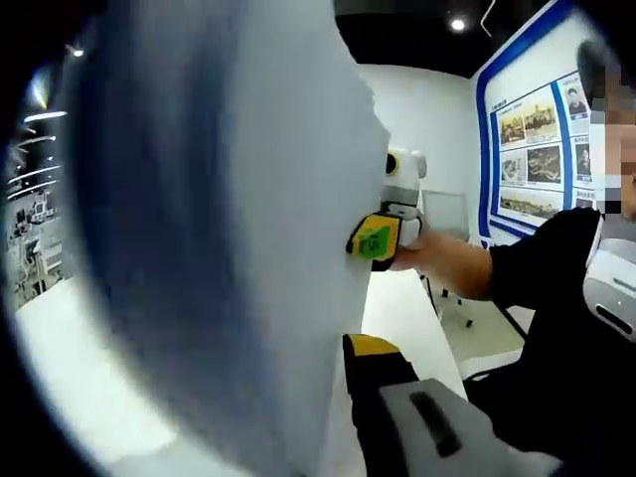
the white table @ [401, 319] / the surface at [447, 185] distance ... 7 feet
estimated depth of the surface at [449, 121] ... 6 feet
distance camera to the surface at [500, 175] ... 5 feet
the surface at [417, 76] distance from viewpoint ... 6 feet
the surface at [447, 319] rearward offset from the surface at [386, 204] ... 4 feet
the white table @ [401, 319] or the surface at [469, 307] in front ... the white table @ [401, 319]
